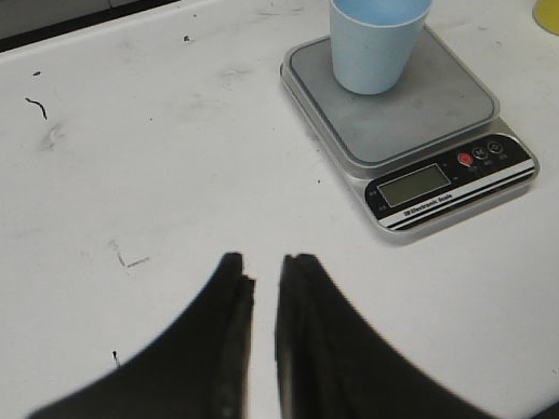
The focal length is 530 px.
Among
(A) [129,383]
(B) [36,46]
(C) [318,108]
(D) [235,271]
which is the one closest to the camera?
(A) [129,383]

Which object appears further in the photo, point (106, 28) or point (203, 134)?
point (106, 28)

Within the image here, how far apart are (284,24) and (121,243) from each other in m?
0.283

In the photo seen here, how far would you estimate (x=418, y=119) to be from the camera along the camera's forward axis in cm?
42.6

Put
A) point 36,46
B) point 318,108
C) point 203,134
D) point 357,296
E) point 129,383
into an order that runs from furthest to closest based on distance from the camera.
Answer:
1. point 36,46
2. point 203,134
3. point 318,108
4. point 357,296
5. point 129,383

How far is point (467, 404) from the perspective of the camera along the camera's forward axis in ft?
0.230

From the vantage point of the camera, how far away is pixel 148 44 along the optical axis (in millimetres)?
523

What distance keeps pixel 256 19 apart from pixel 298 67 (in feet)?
0.397

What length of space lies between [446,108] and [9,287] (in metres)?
0.363

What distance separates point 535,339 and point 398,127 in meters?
0.179

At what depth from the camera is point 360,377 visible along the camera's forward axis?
0.075 metres

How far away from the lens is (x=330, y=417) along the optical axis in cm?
7.6

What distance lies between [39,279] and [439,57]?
0.372 meters

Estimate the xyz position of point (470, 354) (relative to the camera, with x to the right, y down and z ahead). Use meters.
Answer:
(0.128, 0.097, 0.367)

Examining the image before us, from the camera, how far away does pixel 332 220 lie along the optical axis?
42.0cm

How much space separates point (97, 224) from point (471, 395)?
0.294 metres

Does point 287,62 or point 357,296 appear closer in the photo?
point 357,296

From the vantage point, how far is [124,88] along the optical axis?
0.493 meters

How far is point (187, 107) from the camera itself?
0.481 meters

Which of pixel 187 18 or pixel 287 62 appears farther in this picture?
pixel 187 18

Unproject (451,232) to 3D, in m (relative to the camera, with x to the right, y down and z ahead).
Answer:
(0.133, 0.018, 0.414)

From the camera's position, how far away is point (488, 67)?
50.6cm

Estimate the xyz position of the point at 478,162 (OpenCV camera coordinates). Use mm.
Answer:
(158, -38, 422)
